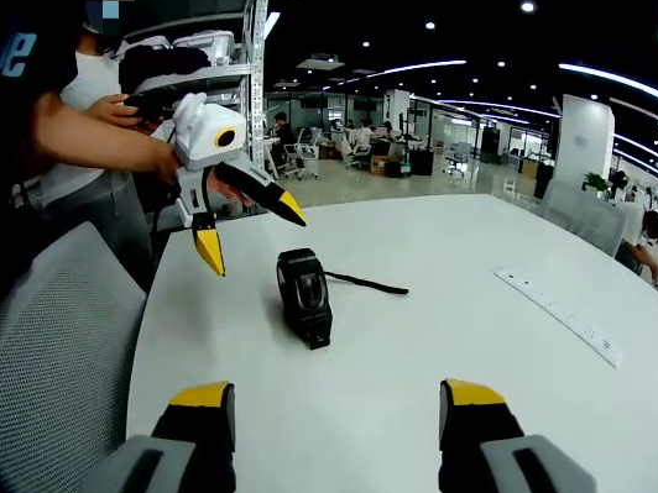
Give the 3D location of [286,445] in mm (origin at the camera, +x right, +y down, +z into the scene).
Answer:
(-37, 164, 169)

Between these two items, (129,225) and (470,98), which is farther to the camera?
(470,98)

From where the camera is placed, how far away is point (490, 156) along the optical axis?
501.9 cm

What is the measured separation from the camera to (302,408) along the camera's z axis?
0.204 metres

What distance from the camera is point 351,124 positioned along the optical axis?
556.1cm

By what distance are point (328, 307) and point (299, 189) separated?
3845mm

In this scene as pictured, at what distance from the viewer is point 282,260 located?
287 mm

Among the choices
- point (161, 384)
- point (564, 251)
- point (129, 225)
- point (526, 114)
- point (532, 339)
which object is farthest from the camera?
point (526, 114)

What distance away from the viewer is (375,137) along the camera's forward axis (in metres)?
5.296

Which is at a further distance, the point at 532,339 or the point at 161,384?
the point at 532,339

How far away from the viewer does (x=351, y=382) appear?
0.231m

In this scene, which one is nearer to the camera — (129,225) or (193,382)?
(193,382)

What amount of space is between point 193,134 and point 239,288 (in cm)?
22.8

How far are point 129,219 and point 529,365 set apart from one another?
90.7cm

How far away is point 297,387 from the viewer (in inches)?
8.87

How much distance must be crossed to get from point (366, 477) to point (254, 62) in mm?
1179

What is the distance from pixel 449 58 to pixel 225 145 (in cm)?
573.5

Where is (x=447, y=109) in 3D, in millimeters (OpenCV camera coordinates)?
(2708, -3257, 5078)

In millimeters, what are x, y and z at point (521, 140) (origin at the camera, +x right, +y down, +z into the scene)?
(4381, -2544, 4481)

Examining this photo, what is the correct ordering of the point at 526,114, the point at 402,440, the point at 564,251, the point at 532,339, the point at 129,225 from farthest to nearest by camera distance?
1. the point at 526,114
2. the point at 129,225
3. the point at 564,251
4. the point at 532,339
5. the point at 402,440

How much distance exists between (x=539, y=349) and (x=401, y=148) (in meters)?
5.507

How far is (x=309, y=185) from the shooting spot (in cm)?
414.0

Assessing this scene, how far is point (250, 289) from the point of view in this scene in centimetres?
36.8
